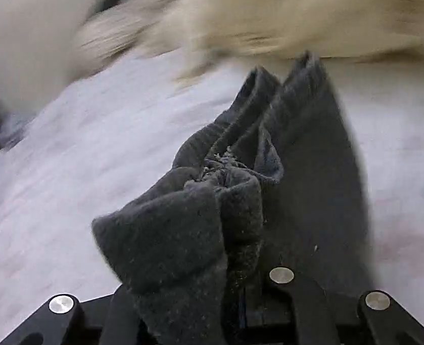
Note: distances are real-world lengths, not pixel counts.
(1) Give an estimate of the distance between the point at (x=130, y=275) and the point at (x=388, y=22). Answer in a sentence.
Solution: The distance of the point at (x=130, y=275) from the point at (x=388, y=22) is about 42.7 cm.
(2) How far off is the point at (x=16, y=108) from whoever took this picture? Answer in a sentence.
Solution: Along the camera's viewing axis, the point at (x=16, y=108) is 140.8 cm out.
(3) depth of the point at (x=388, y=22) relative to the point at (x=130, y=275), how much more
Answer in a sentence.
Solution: In this image, the point at (x=388, y=22) is behind the point at (x=130, y=275) by roughly 25.9 cm.
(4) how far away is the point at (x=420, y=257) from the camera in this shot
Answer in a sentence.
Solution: The camera sees the point at (x=420, y=257) at a depth of 22.8 cm.
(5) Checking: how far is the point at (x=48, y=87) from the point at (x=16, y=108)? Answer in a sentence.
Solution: The Euclidean distance from the point at (x=48, y=87) to the point at (x=16, y=108) measures 22.0 cm.
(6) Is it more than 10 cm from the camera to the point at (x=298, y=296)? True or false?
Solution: False
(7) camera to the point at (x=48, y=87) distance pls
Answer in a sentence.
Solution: Along the camera's viewing axis, the point at (x=48, y=87) is 144.0 cm out.
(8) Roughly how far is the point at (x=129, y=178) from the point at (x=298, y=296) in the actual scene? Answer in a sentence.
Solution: The 3D distance between the point at (x=129, y=178) and the point at (x=298, y=296) comes to 51.4 cm.
